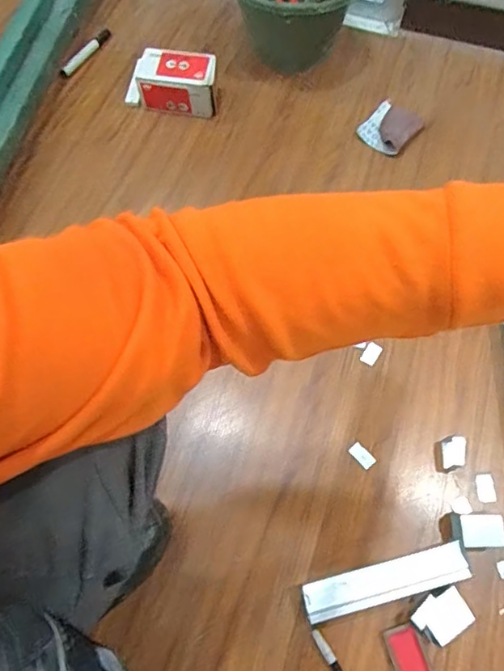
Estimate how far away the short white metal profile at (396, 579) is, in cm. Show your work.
Opposite edges: (304, 608), (465, 558)
Physical span across the line of sight ≈ 19.9 cm
Span in the image = √((465 − 304)² + (608 − 558)²) = 169 px
Focal length ≈ 520 px
Distance = focal length × physical span ÷ span in the image = 520 × 19.9 ÷ 169 = 61.2 cm
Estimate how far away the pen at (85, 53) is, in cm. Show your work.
Opposite edges: (61, 77), (109, 30)
Physical span across the line of sight ≈ 13.4 cm
Span in the image = √((109 − 61)² + (77 − 30)²) = 67 px
Distance = focal length × physical span ÷ span in the image = 520 × 13.4 ÷ 67 = 104.0 cm
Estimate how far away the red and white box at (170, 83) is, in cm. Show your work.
Opposite edges: (126, 93), (215, 108)
Physical span across the line of sight ≈ 16.6 cm
Span in the image = √((215 − 126)² + (108 − 93)²) = 90 px
Distance = focal length × physical span ÷ span in the image = 520 × 16.6 ÷ 90 = 95.9 cm
